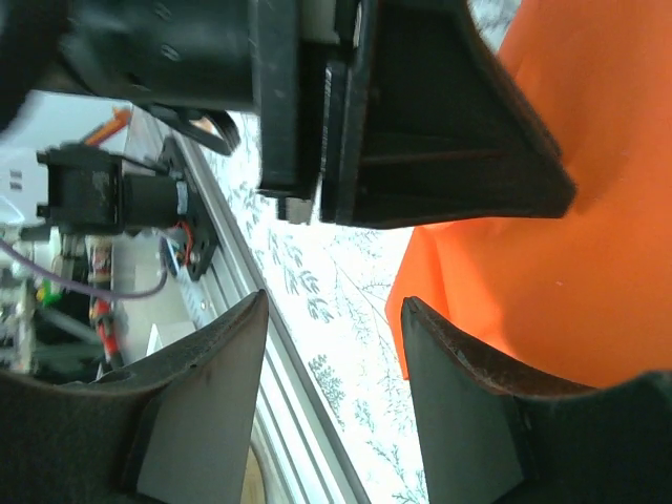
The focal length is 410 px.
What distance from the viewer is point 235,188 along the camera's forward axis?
15.31 inches

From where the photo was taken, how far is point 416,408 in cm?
12.0

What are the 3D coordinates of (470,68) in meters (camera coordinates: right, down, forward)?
(0.035, -0.048, 0.108)

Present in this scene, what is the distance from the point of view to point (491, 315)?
185 millimetres

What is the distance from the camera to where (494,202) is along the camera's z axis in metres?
0.14

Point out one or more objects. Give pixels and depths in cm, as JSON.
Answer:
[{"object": "paper", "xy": [588, 261], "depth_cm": 15.3}]

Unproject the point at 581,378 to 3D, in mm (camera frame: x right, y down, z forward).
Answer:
(92, 49, 155)

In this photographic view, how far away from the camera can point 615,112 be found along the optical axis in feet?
0.48

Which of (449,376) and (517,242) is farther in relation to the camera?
(517,242)

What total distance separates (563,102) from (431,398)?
0.13m

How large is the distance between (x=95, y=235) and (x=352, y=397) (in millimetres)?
314

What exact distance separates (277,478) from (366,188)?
294mm

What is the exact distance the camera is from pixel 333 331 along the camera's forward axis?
0.904 feet

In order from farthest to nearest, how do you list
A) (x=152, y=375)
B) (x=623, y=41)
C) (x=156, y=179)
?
(x=156, y=179)
(x=623, y=41)
(x=152, y=375)

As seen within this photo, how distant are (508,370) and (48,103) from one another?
0.77m

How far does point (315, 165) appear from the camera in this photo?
11.8 centimetres

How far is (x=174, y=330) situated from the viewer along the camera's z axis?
45.2cm

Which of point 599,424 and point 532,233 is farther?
point 532,233
